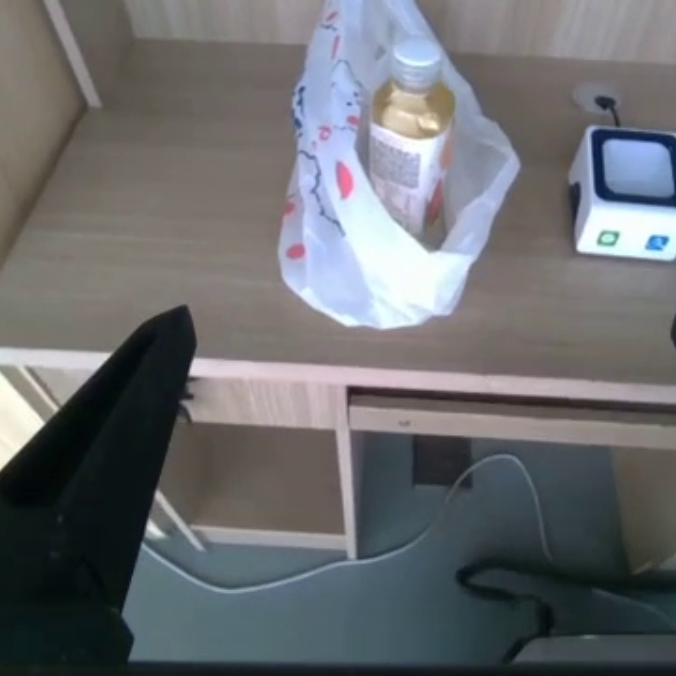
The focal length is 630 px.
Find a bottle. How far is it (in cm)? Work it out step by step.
Location: (414, 106)
Edge pixels: (371, 136), (449, 143)
Size in the image = √((449 − 371)² + (143 − 136)²) = 78 px
Physical size ≈ 6.4 cm
Depth = focal length × physical size ÷ size in the image = 630 × 6.4 ÷ 78 = 51.7 cm
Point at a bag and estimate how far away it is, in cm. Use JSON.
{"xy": [363, 273], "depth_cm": 50.9}
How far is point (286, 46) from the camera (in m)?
0.789
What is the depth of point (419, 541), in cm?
115.2
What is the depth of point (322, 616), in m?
1.076
